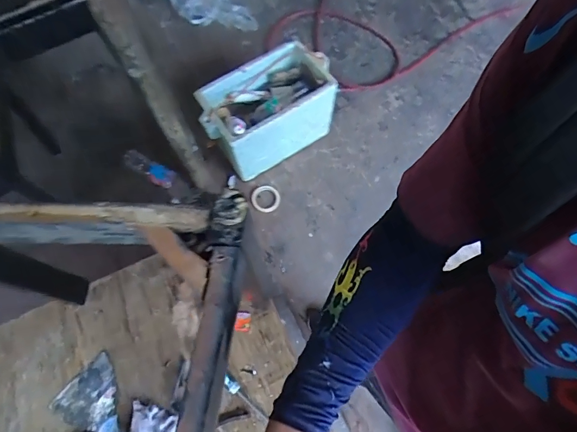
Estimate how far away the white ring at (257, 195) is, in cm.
140.5
